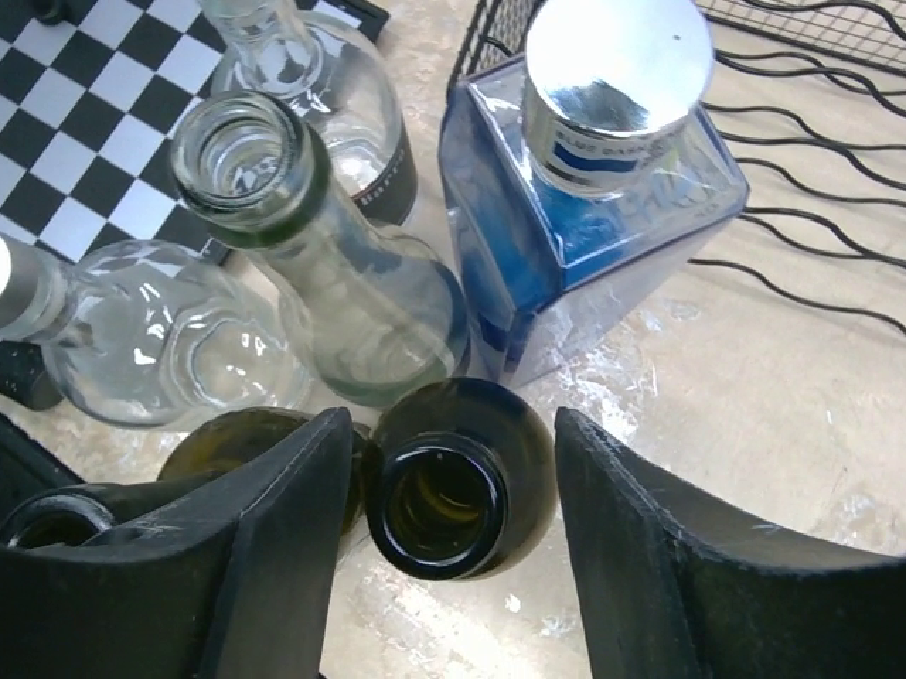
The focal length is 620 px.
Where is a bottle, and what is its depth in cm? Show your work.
Pixel: (155, 333)
Endpoints: (98, 417), (115, 244)
Apparent size = sqrt((115 - 98)^2 + (417 - 244)^2) = 174 px
Actual size: about 7.7 cm
Distance = focal length * actual size / apparent size = 620 * 7.7 / 174 = 27.4 cm
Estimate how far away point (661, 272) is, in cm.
17.7
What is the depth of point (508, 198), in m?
0.15
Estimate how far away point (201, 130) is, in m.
0.12
